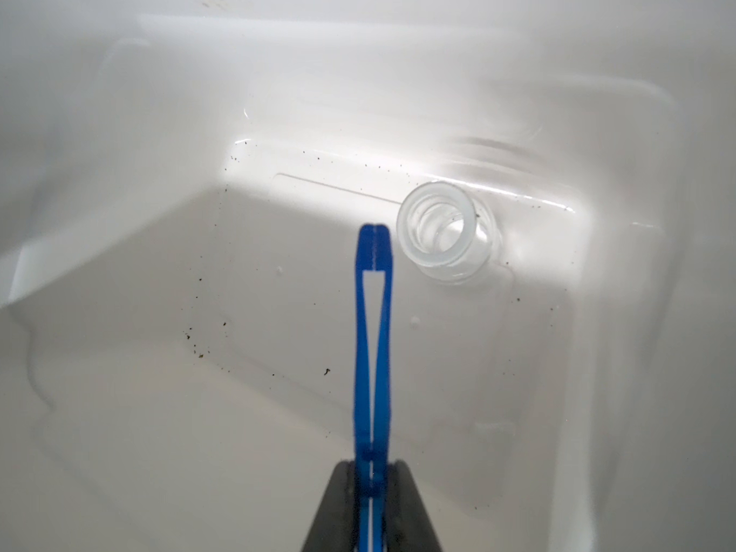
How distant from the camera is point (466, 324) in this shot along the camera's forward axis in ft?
0.72

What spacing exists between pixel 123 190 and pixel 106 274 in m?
0.06

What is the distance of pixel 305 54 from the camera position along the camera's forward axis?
158 millimetres

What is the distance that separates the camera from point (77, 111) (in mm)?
217

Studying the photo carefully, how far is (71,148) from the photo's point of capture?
0.22 m

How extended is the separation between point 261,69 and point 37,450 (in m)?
0.21

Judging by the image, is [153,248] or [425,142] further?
[153,248]

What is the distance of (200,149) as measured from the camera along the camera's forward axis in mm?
285

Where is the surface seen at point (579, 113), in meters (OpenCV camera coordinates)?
(0.075, -0.055, 0.128)

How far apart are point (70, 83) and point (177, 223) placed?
104 millimetres

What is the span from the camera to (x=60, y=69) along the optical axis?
0.674ft

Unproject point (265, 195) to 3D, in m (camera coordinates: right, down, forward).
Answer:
(-0.082, -0.060, 0.291)

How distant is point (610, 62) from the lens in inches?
4.08

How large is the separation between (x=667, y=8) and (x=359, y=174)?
189 mm

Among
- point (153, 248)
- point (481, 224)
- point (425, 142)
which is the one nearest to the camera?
point (425, 142)

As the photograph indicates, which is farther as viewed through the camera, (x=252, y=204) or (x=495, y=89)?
(x=252, y=204)

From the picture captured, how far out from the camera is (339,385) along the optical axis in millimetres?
253

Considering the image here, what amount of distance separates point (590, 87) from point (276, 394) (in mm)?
254

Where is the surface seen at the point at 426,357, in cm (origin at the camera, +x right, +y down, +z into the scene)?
(3.6, 4.8, 22.9)

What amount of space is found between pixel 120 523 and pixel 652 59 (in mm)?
253

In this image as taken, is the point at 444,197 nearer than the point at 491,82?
No

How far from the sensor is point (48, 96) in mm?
204

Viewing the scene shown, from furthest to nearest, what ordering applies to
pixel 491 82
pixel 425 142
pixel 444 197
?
1. pixel 425 142
2. pixel 444 197
3. pixel 491 82
